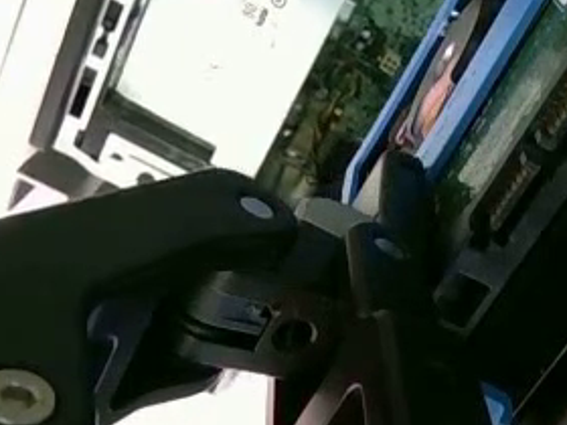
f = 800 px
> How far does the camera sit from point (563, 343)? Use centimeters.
11.9cm
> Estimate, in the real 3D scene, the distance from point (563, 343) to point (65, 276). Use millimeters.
74mm
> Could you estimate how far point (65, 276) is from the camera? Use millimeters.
89mm
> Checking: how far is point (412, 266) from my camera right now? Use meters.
0.113m
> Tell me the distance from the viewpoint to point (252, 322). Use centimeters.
10.9cm
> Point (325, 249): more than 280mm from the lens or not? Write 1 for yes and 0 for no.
0
